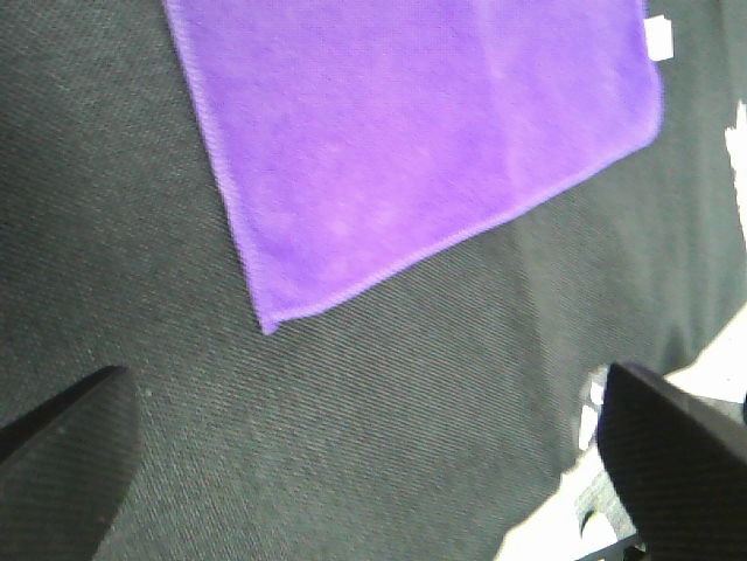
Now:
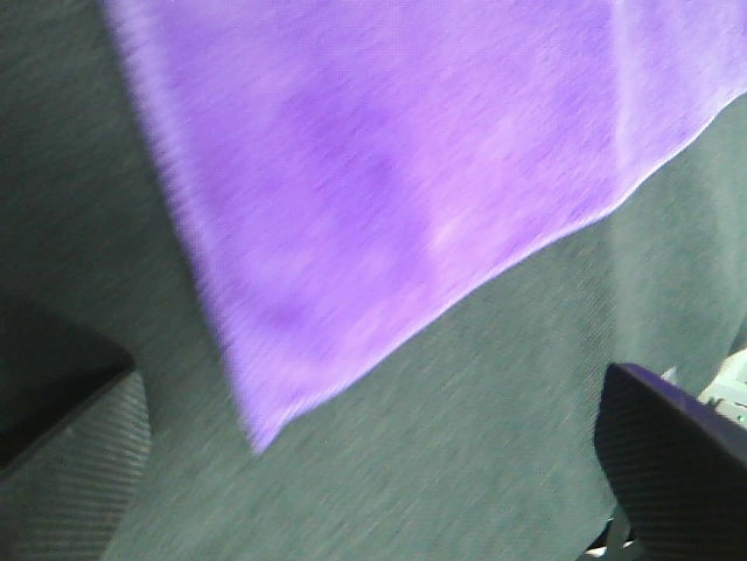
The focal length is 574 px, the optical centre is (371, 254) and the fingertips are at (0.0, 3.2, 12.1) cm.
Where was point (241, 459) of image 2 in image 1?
[254, 337]
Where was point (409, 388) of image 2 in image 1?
[370, 326]
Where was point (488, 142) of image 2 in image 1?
[414, 162]
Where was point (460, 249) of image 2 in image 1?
[399, 231]
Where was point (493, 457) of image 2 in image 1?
[443, 401]
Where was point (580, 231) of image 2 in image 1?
[494, 231]
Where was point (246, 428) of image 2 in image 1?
[258, 317]
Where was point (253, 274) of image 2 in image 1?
[261, 221]
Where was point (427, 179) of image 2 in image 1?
[371, 181]
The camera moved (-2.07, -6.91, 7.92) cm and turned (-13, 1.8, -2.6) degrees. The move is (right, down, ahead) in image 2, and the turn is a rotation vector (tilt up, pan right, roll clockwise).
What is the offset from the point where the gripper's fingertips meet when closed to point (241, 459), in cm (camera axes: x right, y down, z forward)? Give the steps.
In image 1: (254, 337)
Lens distortion: small
Without the rotation = (254, 337) rotated by (13, -1.8, 2.6) degrees = (235, 200)
Parallax in y = 200 - 459 = -259 px
Pixels from centre = 200 - 254 = -54 px
Depth = (focal length * move down - pixels from centre * move ahead) / parallax = (574 * (-6.91) - (-54) * 7.92) / (-259) = (-3966.34 - (-427.68)) / (-259) = -3538.66 / (-259) = 13.7 cm
Right of the camera = (x - centre x) * depth / focal length = (241 - 371) * 13.7 / 574 = -3.1 cm
Down from the camera = (y - centre y) * depth / focal length = (459 - 254) * 13.7 / 574 = 4.9 cm
From the fingertips = (right, down, depth) - fingertips = (-3.1, 4.9, 13.7) - (0.0, 3.2, 12.1) = (-3.1, 1.7, 1.6) cm
If I closed now, would that point be between the fingertips? no
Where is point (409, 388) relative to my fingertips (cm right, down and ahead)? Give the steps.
In image 1: (370, 326)
Lens distortion: small
Without the rotation = (370, 326) rotated by (13, -1.8, 2.6) degrees = (352, 195)
Parallax in y = 195 - 388 = -193 px
Pixels from centre = 195 - 254 = -59 px
Depth = (focal length * move down - pixels from centre * move ahead) / parallax = (574 * (-6.91) - (-59) * 7.92) / (-193) = (-3966.34 - (-467.28)) / (-193) = -3499.06 / (-193) = 18.1 cm
Right of the camera = (x - centre x) * depth / focal length = (409 - 371) * 18.1 / 574 = 1.2 cm
Down from the camera = (y - centre y) * depth / focal length = (388 - 254) * 18.1 / 574 = 4.2 cm
From the fingertips = (right, down, depth) - fingertips = (1.2, 4.2, 18.1) - (0.0, 3.2, 12.1) = (1.2, 1.0, 6.0) cm
If I closed now, would that point be between the fingertips? no
